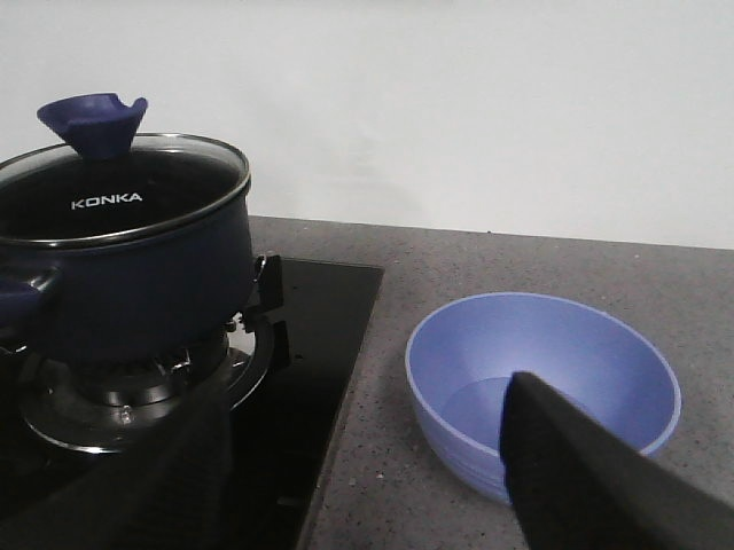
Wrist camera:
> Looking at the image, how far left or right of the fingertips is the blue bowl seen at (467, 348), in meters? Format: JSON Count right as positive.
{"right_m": 0.07}
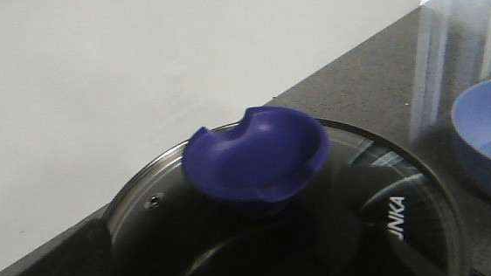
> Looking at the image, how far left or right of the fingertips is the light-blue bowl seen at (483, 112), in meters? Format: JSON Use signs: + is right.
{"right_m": 0.24}
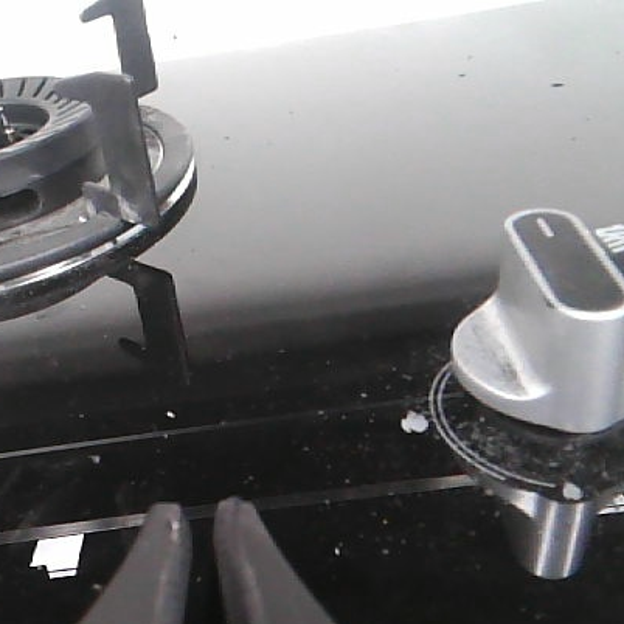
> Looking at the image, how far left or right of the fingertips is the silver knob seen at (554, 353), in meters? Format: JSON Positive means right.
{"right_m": 0.07}
